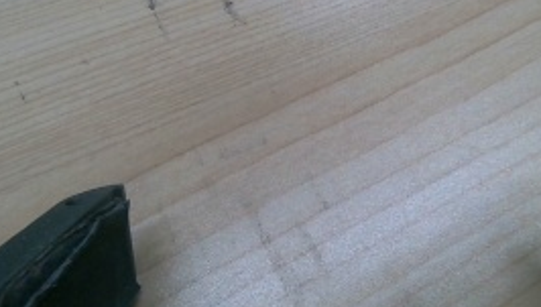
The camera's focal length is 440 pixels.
distant one of point column 304, row 137, point column 90, row 281 ... point column 304, row 137
spatial distance point column 9, row 125 to point column 21, row 13 ... 4.1 centimetres
farther from lens, point column 348, row 137 or point column 21, row 13 ... point column 21, row 13
point column 265, row 255 range from camera ... 9.9 centimetres
